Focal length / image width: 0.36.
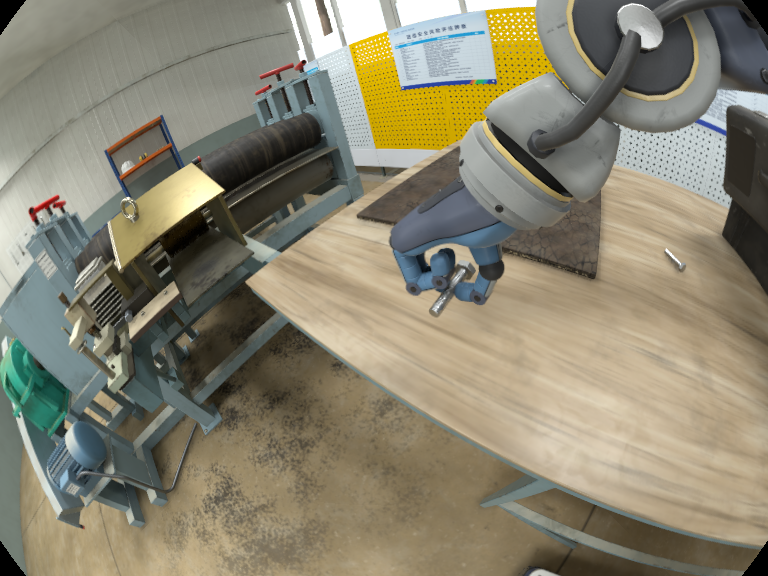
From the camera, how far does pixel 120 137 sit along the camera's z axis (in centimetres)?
213.0

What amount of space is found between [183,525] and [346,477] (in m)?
0.906

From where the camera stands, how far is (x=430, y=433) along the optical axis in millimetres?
947

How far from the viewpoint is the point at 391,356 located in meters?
0.334

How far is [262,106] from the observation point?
1397mm

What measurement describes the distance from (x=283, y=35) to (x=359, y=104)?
9.861 feet

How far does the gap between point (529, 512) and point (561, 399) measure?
48.7 cm

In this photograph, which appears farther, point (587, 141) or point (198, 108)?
point (198, 108)

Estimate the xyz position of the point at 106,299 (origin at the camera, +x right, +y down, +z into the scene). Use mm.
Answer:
(-793, 33, 506)

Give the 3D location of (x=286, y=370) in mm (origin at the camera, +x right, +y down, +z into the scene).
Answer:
(-498, 421, 1313)

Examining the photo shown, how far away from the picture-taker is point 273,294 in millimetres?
481

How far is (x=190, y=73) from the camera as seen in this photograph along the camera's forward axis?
2.479 metres

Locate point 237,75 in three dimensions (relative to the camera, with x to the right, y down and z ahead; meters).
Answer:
(-2.320, -3.365, 3.035)

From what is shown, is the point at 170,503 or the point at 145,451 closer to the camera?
the point at 170,503

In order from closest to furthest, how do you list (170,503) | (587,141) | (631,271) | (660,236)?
(587,141)
(631,271)
(660,236)
(170,503)

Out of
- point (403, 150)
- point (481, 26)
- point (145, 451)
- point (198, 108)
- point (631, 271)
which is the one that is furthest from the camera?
point (198, 108)

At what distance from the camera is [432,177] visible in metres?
0.690

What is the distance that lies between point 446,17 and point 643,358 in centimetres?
238.2

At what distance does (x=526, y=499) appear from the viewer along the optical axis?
0.663 metres

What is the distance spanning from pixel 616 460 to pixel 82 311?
1011mm

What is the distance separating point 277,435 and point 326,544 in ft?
1.738

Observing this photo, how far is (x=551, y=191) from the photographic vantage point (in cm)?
9.8
